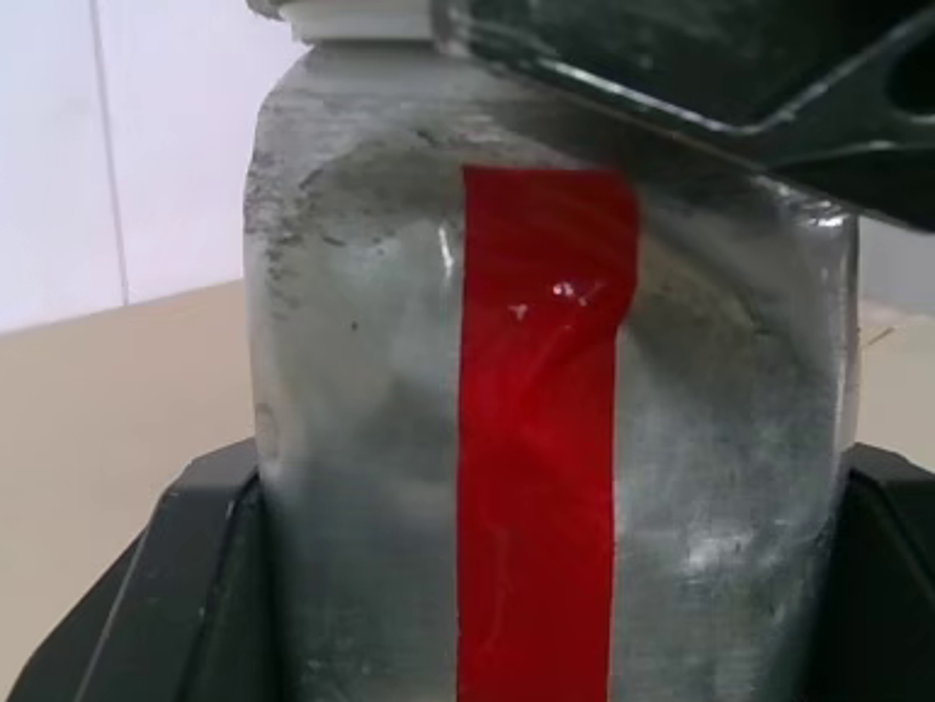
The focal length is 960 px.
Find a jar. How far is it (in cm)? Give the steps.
Position in the image: (537, 547)
Opposite edges: (256, 399), (848, 399)
Size in the image = 848 - 256 = 592 px
True size ~ 4.6 cm
Distance = focal length * true size / size in the image = 960 * 4.6 / 592 = 7.5 cm
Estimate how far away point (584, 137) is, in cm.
6.3
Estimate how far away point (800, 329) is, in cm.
6.8
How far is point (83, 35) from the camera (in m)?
0.551
